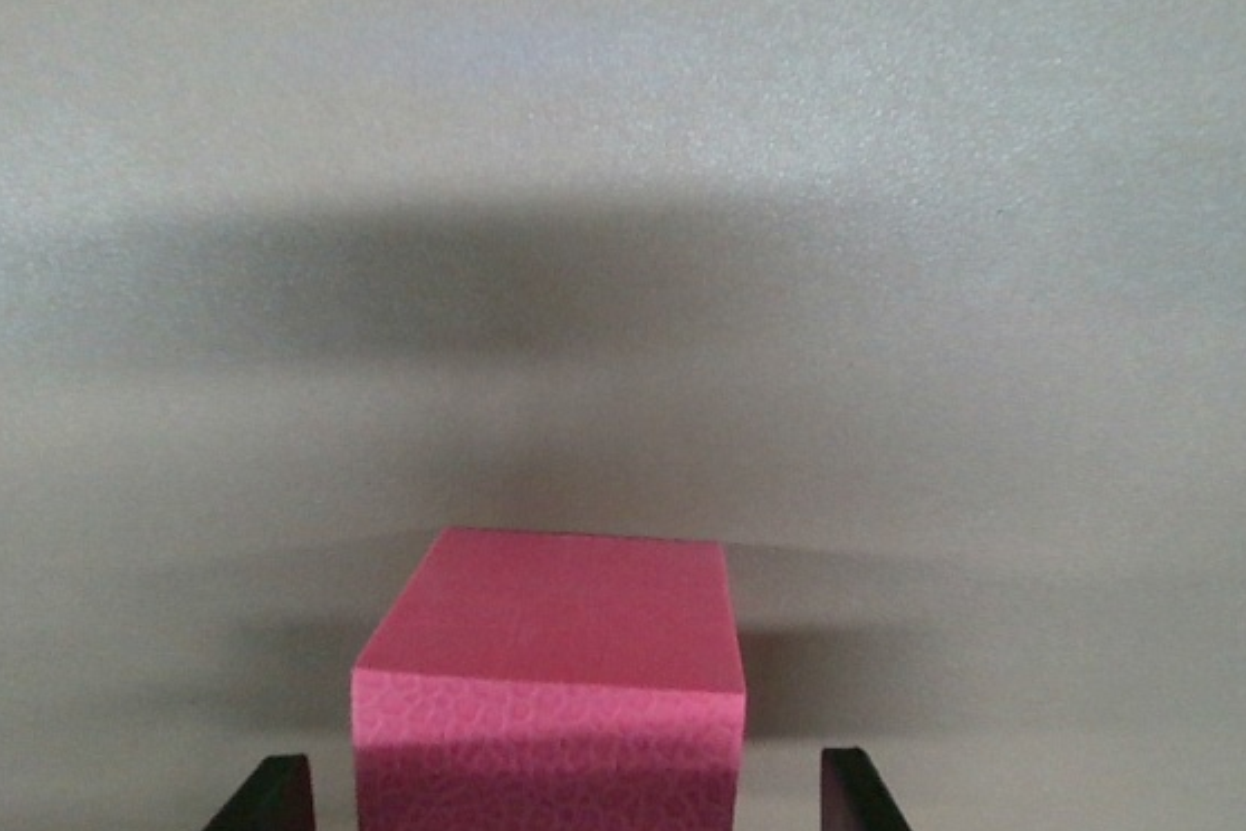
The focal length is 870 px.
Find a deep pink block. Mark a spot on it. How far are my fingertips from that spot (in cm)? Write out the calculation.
Where the fingertips would meet: at (569, 765), depth ≈ 16.4 cm
Deep pink block: at (548, 686), depth ≈ 12.7 cm
Forward = object depth − fingertip depth = 12.7 − 16.4 = -3.7 cm
Right of the fingertips ≈ -0.1 cm
Down from the fingertips ≈ -2.5 cm
Straight-line distance = √(forward² + right² + down²) = √((-3.7)² + (-0.1)² + (-2.5)²) = 4.5 cm
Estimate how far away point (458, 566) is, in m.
0.166
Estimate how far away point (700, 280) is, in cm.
16.7
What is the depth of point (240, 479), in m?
0.182
